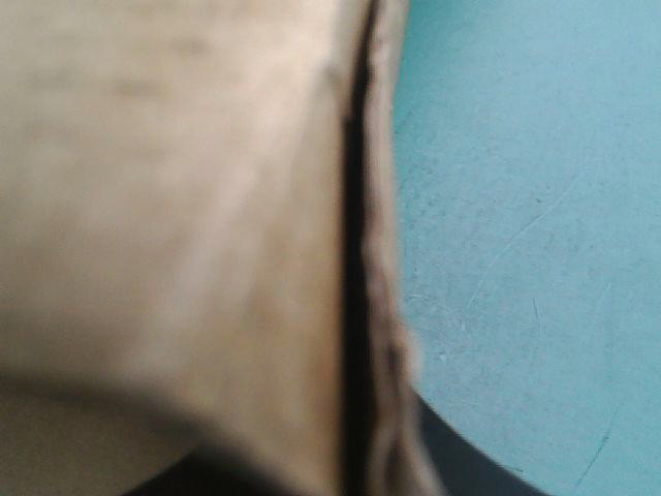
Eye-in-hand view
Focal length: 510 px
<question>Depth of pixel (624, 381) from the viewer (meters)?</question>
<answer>Around 0.212 m.</answer>
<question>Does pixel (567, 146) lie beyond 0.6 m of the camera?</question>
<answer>no</answer>
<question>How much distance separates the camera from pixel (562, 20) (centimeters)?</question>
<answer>30.6 cm.</answer>
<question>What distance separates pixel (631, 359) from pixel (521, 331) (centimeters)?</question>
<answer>About 4.5 cm, straight-line.</answer>
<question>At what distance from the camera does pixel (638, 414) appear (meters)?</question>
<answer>Approximately 0.206 m.</answer>
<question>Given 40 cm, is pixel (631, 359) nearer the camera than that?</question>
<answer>yes</answer>
